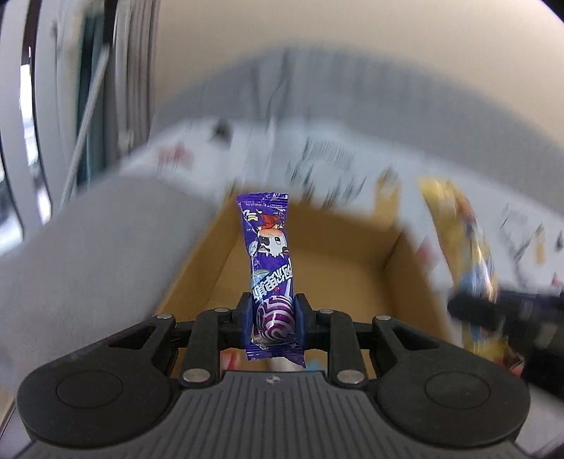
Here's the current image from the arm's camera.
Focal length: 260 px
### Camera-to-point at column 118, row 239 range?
about 0.237 meters

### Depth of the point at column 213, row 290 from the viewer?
about 0.356 meters

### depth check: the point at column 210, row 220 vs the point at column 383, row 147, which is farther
the point at column 383, row 147

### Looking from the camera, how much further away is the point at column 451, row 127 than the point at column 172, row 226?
about 0.238 meters

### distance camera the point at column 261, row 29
about 0.625 meters

